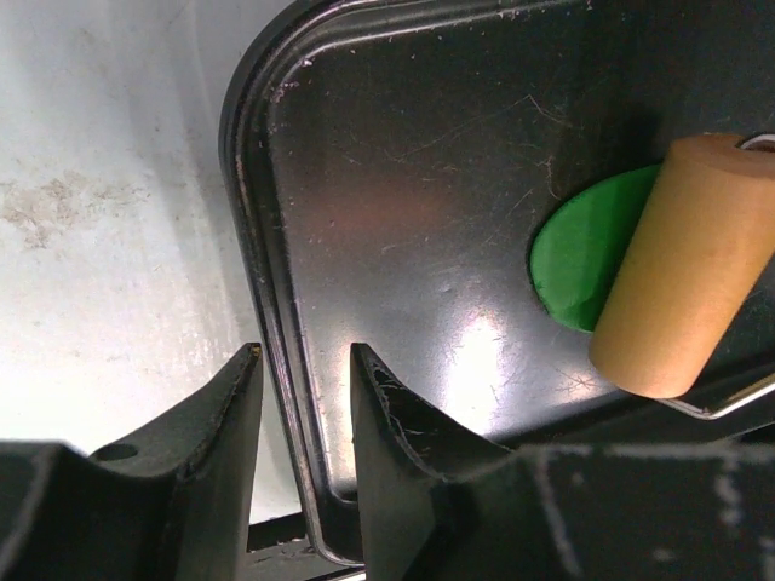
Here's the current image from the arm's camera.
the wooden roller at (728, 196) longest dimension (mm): 96
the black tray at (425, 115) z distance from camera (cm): 16.2
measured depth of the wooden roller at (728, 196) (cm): 16.1
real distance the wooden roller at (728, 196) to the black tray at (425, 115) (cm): 9.8
